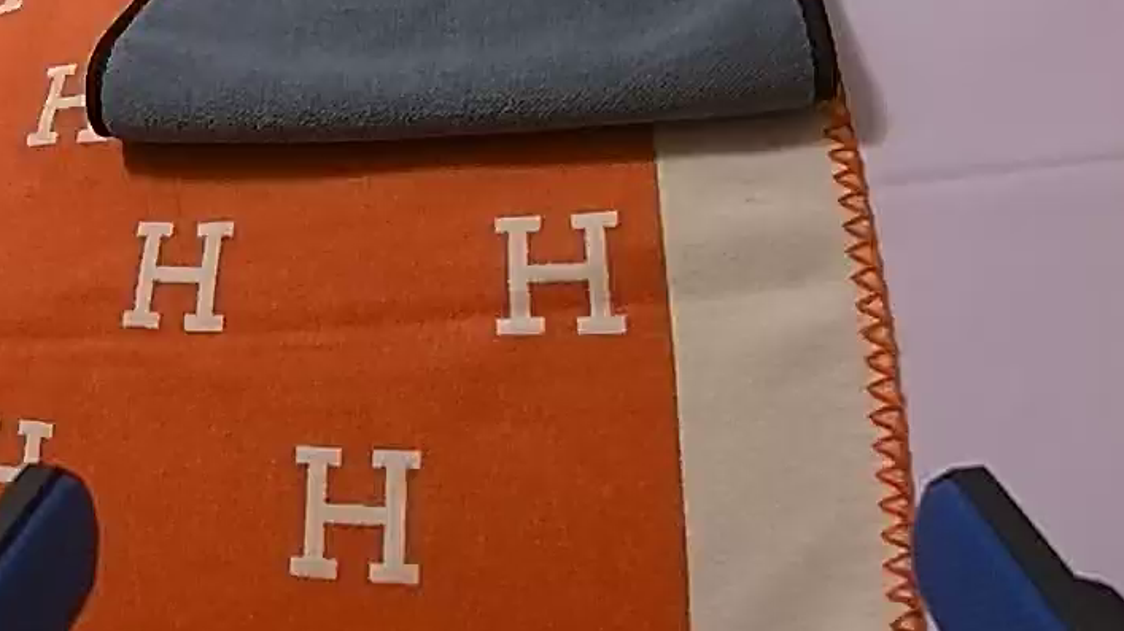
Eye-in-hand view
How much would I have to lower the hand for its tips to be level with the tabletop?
18.3 centimeters
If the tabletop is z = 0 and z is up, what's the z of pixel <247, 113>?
2.5 centimeters
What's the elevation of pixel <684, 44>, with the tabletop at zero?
2.7 centimeters
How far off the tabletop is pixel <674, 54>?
2.7 centimeters
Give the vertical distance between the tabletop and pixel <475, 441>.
0.0 centimeters
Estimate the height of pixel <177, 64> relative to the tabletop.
2.9 centimeters
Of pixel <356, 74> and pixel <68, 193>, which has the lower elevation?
pixel <68, 193>
